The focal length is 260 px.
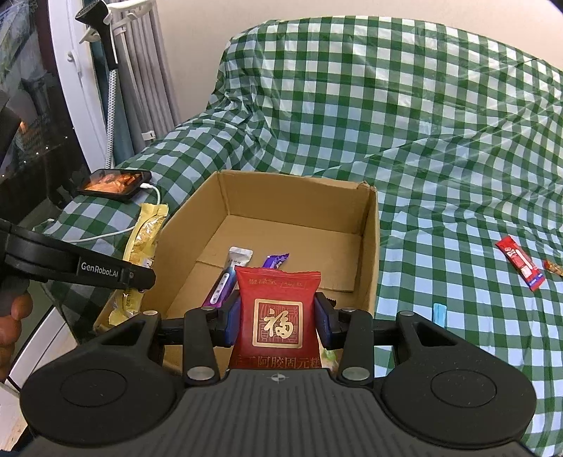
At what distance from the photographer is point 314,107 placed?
60.4 centimetres

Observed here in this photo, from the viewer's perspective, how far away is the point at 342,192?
0.40 meters

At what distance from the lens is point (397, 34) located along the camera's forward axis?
444mm

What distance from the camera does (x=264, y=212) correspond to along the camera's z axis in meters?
0.48

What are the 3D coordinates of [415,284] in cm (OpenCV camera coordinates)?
(22.1, 8.1, 38.3)

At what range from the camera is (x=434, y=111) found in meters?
0.49

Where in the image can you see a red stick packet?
(521, 264)

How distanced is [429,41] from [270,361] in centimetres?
70.4

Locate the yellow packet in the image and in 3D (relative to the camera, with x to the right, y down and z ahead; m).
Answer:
(144, 232), at (-0.120, -0.002, 0.215)

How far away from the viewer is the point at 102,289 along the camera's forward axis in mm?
307

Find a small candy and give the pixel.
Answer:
(554, 267)

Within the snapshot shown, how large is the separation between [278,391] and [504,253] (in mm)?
569

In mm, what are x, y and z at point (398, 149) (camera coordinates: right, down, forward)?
(265, -191, 524)

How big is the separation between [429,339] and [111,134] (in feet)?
2.87

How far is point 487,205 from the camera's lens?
466mm

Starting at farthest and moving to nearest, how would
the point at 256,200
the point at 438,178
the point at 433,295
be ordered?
the point at 438,178, the point at 256,200, the point at 433,295

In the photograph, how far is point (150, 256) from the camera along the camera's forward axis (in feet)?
0.74

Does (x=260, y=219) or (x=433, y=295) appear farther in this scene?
(x=260, y=219)

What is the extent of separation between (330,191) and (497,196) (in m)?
0.44

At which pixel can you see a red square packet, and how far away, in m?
[278,309], 0.121 m
